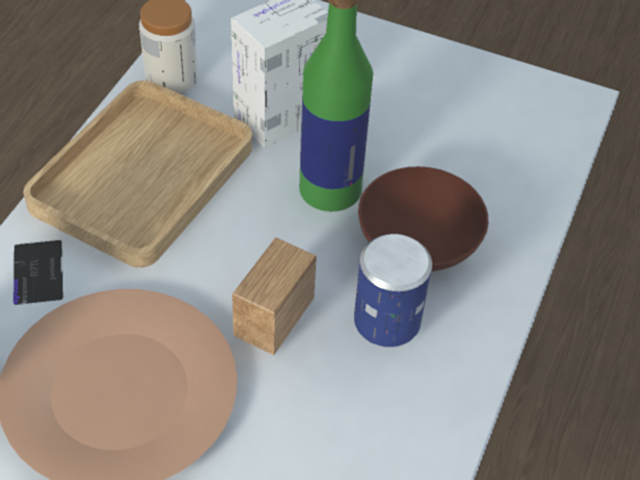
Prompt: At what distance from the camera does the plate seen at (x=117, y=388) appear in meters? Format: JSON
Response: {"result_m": 1.14}

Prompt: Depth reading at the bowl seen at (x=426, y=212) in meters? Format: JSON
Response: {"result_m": 1.31}

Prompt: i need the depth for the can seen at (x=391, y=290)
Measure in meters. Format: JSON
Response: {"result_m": 1.11}

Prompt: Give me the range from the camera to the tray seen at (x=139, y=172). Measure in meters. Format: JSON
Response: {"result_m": 1.33}

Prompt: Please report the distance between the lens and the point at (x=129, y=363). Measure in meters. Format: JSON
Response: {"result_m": 1.16}

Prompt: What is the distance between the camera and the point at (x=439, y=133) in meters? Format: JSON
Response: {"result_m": 1.40}

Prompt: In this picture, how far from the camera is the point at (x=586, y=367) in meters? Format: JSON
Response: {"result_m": 1.93}

